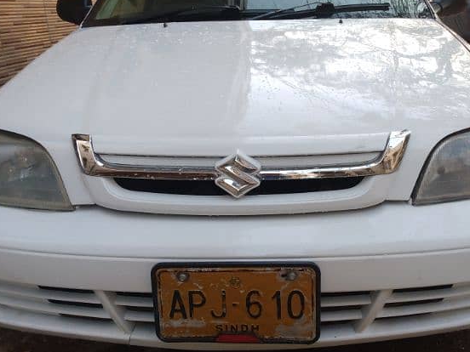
Depth-wise, of the car hood @ (252,87) and the front bumper @ (342,246), the nearer is the front bumper.
The white car @ (253,156) and the front bumper @ (342,246) sit about thirty-one centimetres from each other.
Measured along its longest side, the yellow license plate @ (237,303) is about thirty-nine centimetres.
